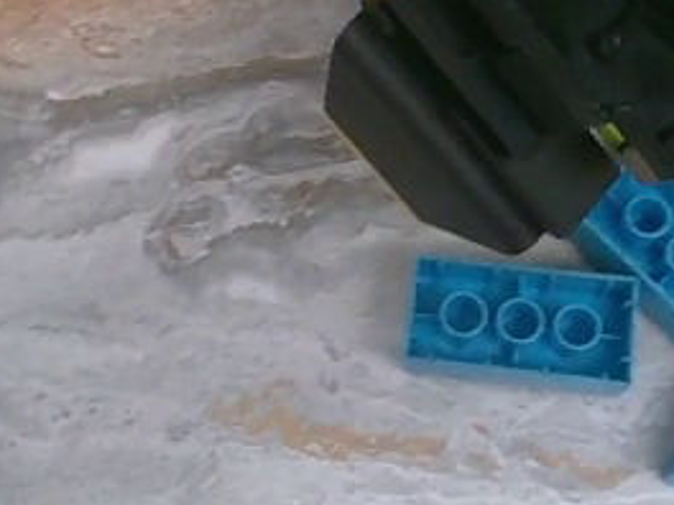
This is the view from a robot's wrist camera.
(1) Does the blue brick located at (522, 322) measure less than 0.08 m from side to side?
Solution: Yes
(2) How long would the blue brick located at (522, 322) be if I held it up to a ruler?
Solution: 0.063 m
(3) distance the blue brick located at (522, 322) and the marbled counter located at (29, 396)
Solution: 0.151 m
